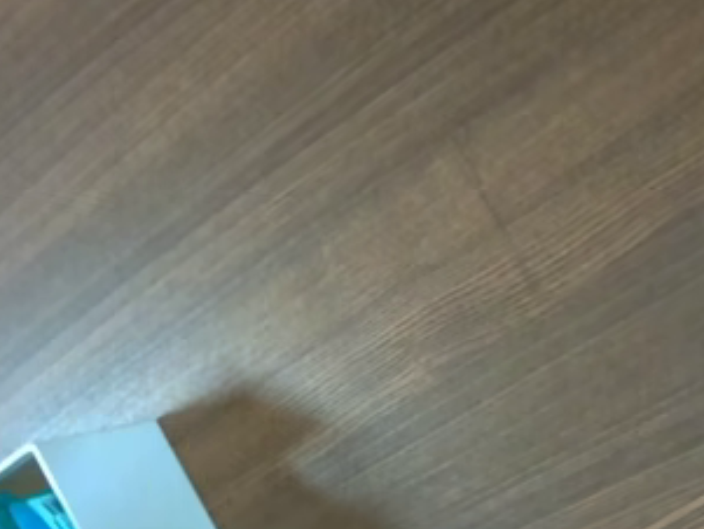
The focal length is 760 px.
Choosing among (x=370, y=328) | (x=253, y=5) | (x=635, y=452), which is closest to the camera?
(x=635, y=452)

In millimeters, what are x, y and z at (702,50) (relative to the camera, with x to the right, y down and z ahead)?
(176, -107, 373)

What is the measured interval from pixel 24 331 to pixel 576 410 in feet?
1.141

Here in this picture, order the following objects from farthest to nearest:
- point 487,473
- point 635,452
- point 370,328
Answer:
point 370,328
point 487,473
point 635,452

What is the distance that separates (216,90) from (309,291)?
0.136 metres

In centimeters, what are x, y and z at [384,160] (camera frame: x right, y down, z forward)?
(1.9, -5.7, 42.6)

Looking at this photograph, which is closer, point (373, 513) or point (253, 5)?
point (373, 513)

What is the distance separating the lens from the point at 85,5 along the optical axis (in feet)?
1.654

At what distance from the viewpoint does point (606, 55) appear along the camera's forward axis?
15.33 inches

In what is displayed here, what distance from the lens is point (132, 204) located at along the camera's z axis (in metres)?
0.480

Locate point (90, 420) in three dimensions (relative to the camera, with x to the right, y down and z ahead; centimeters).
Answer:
(-16.1, 9.7, 47.8)

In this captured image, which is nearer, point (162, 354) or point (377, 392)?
point (377, 392)

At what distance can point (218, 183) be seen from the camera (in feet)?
1.511

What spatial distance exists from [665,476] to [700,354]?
0.063 metres

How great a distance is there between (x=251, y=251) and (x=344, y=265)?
0.193 feet

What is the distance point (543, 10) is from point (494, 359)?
18.6 centimetres

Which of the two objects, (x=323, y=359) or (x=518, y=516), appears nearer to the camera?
(x=518, y=516)

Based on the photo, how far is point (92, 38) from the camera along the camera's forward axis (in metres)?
0.500

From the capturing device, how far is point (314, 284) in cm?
43.4

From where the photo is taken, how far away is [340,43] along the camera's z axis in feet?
1.447

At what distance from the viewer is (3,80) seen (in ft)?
1.712

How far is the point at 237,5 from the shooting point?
466 mm

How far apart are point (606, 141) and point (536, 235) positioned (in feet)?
0.195
